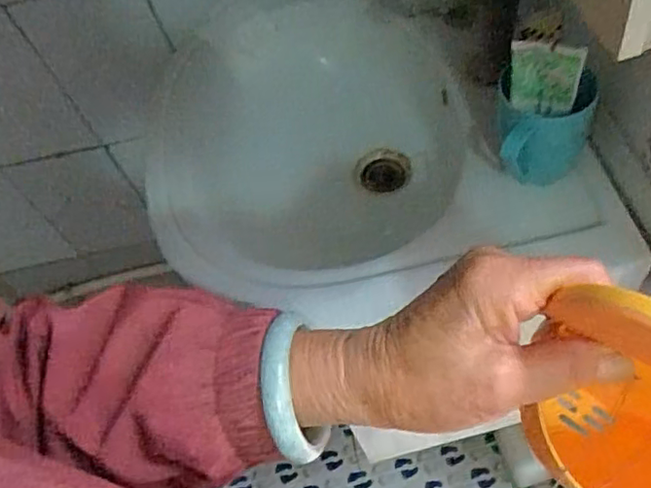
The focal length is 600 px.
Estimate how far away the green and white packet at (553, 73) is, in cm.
50.4
